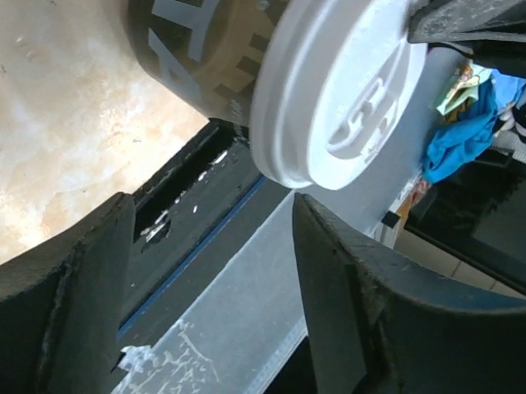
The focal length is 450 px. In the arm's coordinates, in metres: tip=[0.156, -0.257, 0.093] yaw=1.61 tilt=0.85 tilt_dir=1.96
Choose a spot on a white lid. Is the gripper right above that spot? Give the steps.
White lid: at (341, 66)
Where the gripper would land: (74, 118)
Error right in the picture ≈ 0.028 m
Error up in the picture ≈ 0.049 m
Picture right, in the arm's axes = (cos(yaw), sin(yaw)) = (cos(1.61), sin(1.61)) = (-0.039, 0.999)
Picture up, in the arm's axes = (-sin(yaw), cos(yaw)) = (-0.999, -0.039)
Move = error right * picture right + error up * picture up = 0.028 * (-0.039, 0.999) + 0.049 * (-0.999, -0.039) = (-0.050, 0.026) m
New position = tip + move = (0.156, -0.257) + (-0.050, 0.026) = (0.106, -0.231) m
Length of the move = sqrt((-0.050)^2 + 0.026^2) = 0.056 m
Lined up (within 0.02 m)? 0.056 >= 0.02, so no
